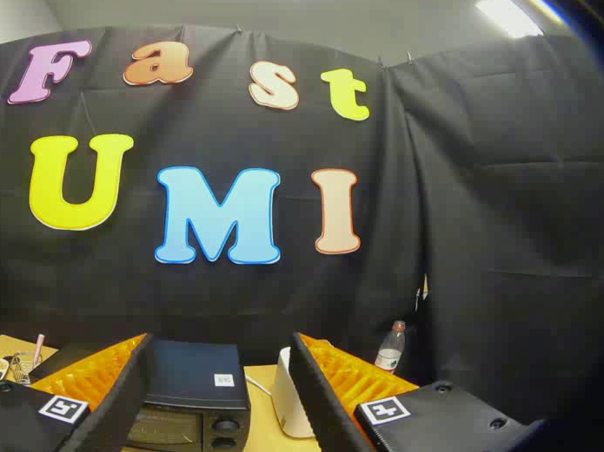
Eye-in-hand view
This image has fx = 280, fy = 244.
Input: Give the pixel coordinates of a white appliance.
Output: x=288, y=404
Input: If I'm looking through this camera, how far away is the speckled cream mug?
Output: This image doesn't seem to have a speckled cream mug in it.
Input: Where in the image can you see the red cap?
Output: x=399, y=325
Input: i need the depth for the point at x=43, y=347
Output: The point at x=43, y=347 lies at roughly 440 millimeters from the camera.
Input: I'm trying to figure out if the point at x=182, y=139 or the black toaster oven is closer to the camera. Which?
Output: Of the point at x=182, y=139 and the black toaster oven, the lower depth value goes to the black toaster oven.
